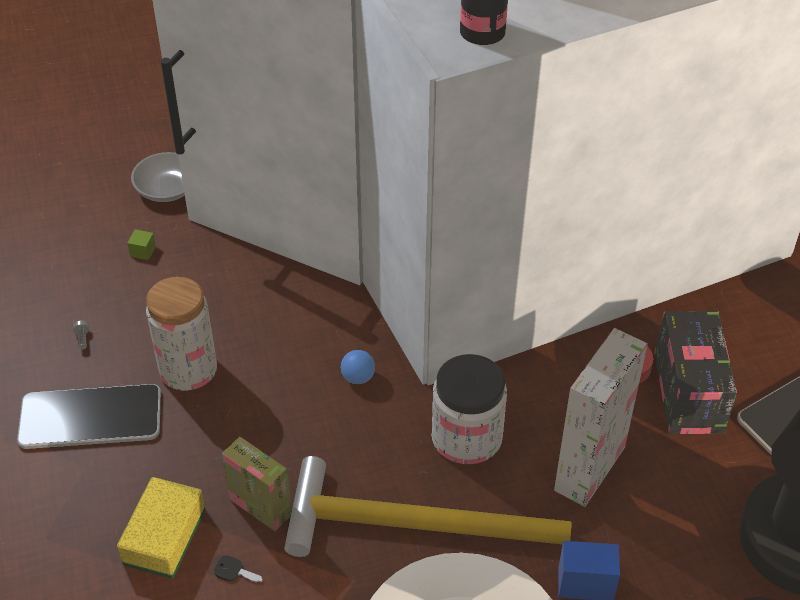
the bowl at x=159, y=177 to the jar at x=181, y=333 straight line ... 38 cm
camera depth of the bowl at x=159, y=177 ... 178 cm
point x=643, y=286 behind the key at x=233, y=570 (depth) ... 21 cm
